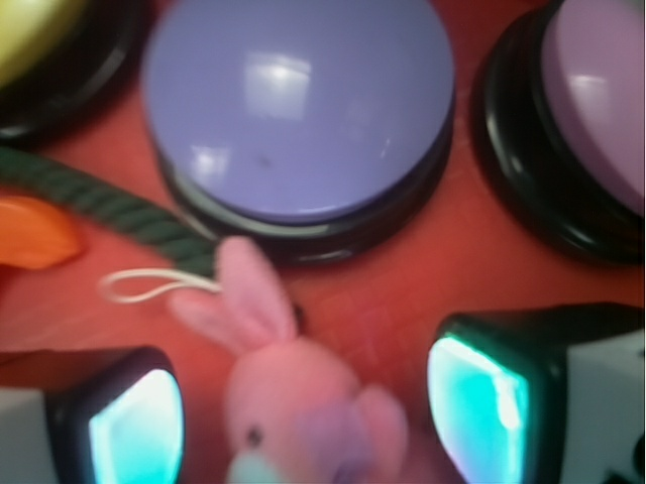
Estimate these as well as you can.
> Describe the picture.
A pink toy bunny lies between two glowing teal gripper fingertips on a red surface, with round domed buttons, a dark green rope and an orange object nearby.
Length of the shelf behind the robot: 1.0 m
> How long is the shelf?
1.0 m long
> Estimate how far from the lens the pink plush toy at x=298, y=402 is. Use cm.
Maybe 6.5 cm.
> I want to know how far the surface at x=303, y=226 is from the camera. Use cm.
It's about 7.4 cm away.
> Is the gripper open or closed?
The gripper is open.
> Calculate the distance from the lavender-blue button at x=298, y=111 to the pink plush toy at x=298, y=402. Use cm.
About 5.9 cm.
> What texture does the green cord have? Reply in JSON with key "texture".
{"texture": "twisted rope"}
